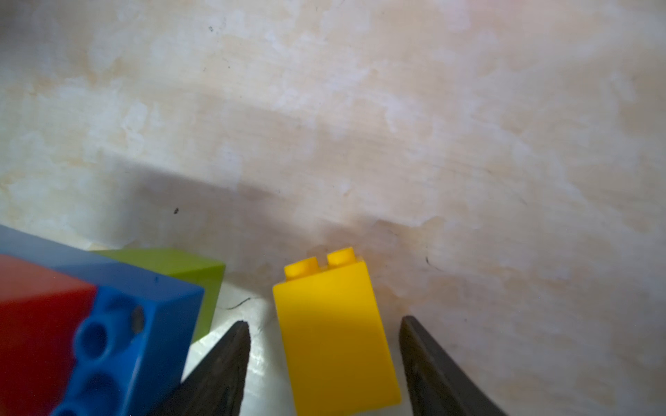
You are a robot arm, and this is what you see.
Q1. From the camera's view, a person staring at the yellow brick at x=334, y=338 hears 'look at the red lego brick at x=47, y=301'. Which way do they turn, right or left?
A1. Left

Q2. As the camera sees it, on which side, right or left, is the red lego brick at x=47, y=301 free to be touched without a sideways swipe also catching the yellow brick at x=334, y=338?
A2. Left

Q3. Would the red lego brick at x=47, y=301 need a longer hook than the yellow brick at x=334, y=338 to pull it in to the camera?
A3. No

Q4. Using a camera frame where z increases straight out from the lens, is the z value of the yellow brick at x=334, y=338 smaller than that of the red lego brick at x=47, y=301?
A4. No

